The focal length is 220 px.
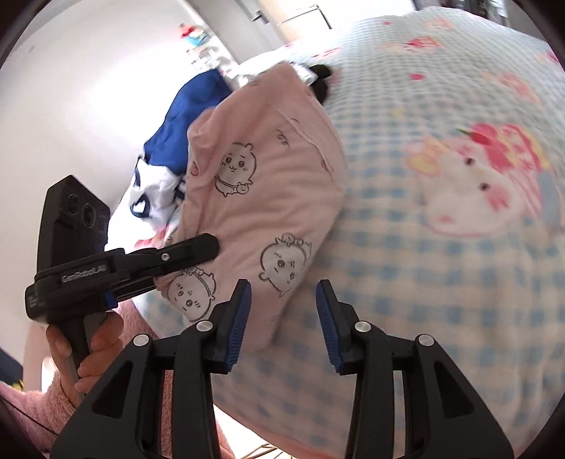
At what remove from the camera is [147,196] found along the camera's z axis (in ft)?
1.296

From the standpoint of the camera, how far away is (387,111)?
282mm

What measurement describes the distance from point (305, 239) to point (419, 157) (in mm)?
172

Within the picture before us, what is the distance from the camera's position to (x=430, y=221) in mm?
160

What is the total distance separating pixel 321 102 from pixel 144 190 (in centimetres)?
41.4

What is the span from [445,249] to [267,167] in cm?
15.4

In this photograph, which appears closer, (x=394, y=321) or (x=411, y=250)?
(x=394, y=321)

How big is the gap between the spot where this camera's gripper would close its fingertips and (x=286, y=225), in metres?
0.048

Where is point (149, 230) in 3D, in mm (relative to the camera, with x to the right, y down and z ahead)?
(-255, -3, 367)

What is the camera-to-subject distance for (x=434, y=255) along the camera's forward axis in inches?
5.60

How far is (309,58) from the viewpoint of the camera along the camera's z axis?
670 millimetres

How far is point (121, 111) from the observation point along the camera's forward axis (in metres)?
1.434

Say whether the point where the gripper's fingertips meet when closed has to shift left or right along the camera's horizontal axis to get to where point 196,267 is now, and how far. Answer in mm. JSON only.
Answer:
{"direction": "left", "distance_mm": 65}

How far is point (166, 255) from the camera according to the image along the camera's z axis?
0.419ft

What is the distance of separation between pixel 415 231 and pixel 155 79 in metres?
2.664

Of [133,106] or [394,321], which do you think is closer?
[394,321]

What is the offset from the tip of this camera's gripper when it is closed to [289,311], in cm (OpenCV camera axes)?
(0.5, 3.5, 5.6)

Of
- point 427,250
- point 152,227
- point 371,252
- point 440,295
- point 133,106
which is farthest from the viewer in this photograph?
point 133,106

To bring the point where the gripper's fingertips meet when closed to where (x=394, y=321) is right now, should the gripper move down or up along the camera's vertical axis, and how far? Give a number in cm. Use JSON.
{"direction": "down", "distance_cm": 2.9}

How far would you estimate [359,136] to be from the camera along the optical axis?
275mm

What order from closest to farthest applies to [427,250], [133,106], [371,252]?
1. [427,250]
2. [371,252]
3. [133,106]

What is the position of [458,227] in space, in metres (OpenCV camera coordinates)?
(0.150, -0.003, 0.140)

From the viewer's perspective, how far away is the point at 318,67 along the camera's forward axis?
0.456m

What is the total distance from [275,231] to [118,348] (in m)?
0.162

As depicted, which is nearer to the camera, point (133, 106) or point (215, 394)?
point (215, 394)

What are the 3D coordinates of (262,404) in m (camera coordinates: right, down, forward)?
(-0.016, 0.151, 0.145)

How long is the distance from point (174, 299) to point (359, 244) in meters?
0.163
